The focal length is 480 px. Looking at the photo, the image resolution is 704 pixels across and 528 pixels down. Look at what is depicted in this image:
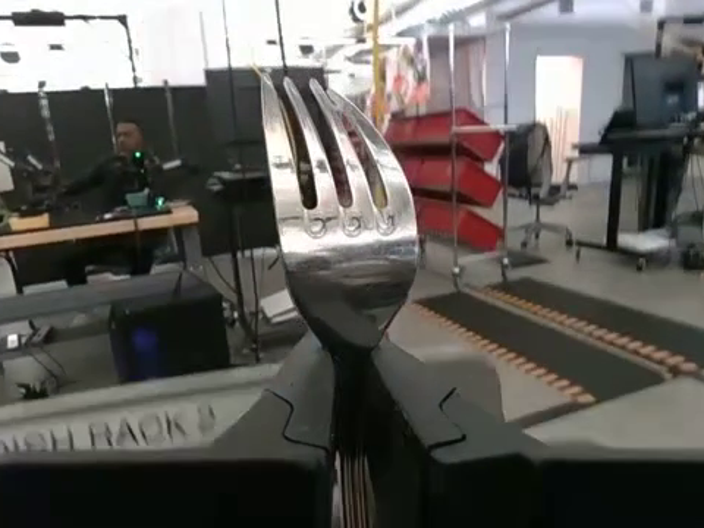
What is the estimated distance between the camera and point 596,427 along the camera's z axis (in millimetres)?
1813

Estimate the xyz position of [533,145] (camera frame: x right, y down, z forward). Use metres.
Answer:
(1.363, -0.895, 3.735)

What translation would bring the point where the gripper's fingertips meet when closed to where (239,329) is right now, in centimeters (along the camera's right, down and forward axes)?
(-63.8, 34.8, 252.9)

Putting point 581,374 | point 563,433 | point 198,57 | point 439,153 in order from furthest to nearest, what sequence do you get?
point 439,153 → point 198,57 → point 581,374 → point 563,433

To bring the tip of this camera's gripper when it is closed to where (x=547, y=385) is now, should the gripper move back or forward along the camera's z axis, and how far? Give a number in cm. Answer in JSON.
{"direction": "forward", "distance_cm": 200.5}

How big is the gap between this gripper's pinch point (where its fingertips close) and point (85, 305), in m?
2.285

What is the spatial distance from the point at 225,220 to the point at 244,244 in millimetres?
174

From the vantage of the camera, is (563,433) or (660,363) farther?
(660,363)

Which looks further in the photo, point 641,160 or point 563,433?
point 641,160

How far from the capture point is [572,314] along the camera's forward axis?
2858 mm

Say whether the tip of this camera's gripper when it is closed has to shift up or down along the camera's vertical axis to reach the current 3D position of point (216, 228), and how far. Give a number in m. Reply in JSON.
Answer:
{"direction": "up", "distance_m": 0.229}

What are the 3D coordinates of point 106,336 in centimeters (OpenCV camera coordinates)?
(-116.9, 34.5, 215.8)

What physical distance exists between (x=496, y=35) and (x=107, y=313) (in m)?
3.059

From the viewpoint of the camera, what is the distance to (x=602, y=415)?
6.183 ft

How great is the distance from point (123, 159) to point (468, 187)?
2.254 meters

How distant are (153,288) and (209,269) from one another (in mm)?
441

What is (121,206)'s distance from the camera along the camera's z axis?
237.0 cm

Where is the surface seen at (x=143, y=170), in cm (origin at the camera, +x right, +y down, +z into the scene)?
(-110.4, -49.2, 242.3)

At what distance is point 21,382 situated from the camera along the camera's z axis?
7.430ft

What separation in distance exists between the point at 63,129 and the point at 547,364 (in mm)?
2829

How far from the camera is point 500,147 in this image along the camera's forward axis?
3.366 meters

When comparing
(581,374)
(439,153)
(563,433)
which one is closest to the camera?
(563,433)

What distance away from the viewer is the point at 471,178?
134.45 inches

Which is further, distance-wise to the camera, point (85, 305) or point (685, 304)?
point (685, 304)

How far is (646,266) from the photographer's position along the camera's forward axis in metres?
3.622

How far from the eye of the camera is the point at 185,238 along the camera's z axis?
2.252m

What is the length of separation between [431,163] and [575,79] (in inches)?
65.26
